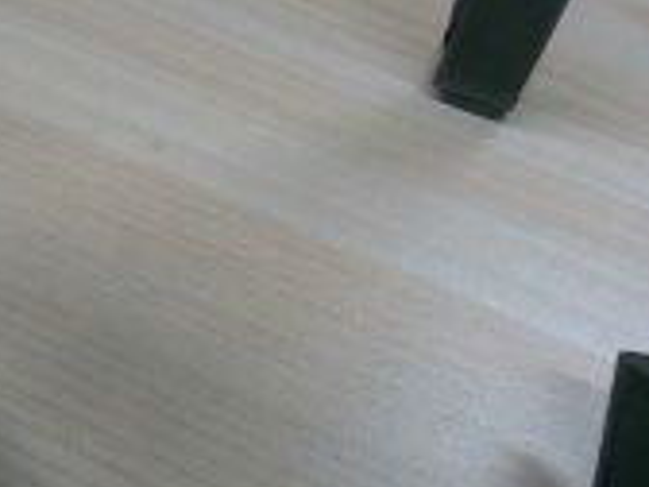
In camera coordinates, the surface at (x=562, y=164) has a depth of 18.4cm.
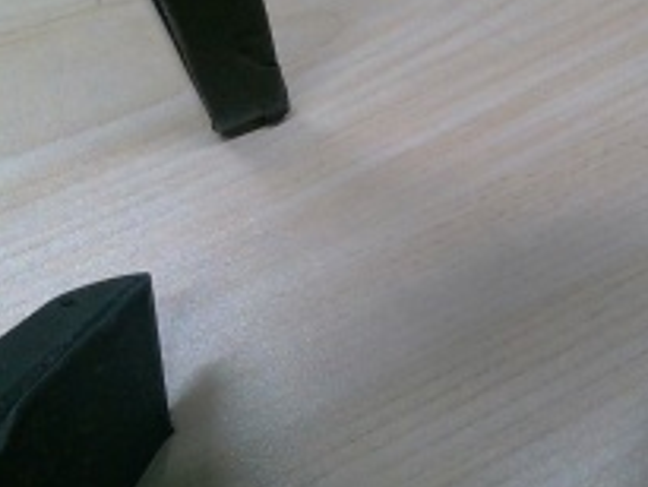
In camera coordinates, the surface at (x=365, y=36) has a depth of 16.8cm.
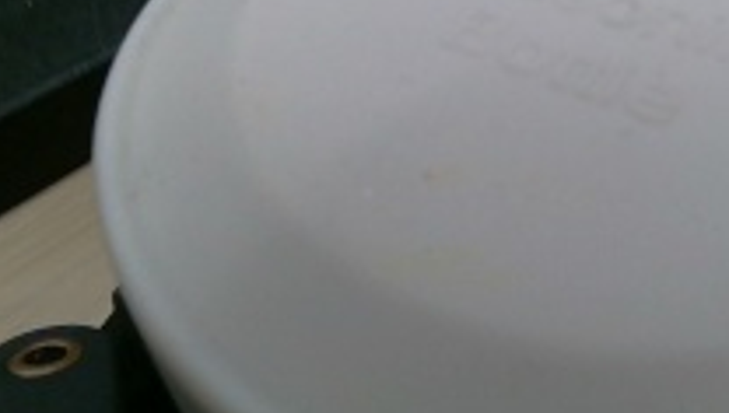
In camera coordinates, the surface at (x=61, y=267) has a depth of 36.1cm.
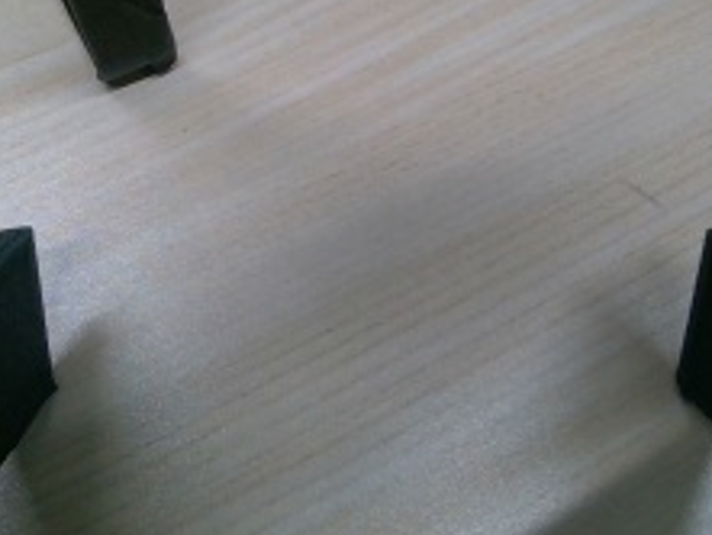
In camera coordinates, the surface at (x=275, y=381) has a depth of 12.3cm.
